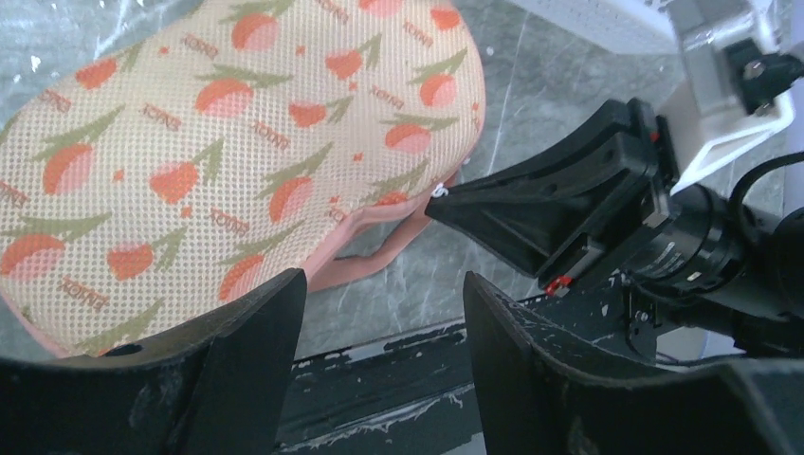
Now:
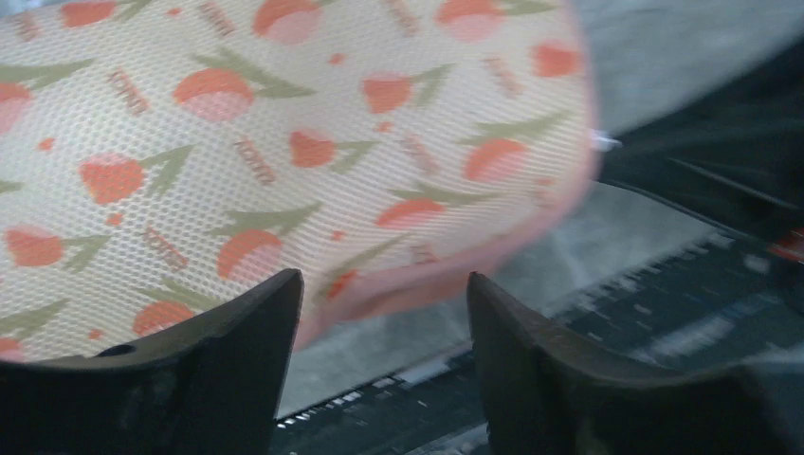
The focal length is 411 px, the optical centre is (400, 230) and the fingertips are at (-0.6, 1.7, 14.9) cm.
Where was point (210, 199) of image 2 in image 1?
[249, 172]
